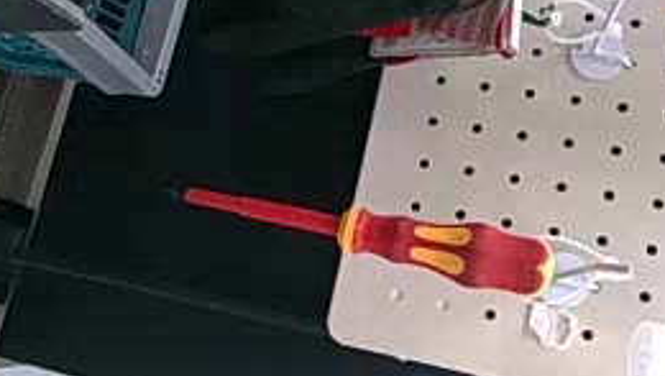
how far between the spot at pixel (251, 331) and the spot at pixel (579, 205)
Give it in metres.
0.235m.
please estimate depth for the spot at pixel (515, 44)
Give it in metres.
0.309m.
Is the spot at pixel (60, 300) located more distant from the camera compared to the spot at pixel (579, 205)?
Yes.
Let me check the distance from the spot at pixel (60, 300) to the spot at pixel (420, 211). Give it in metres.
0.287m.
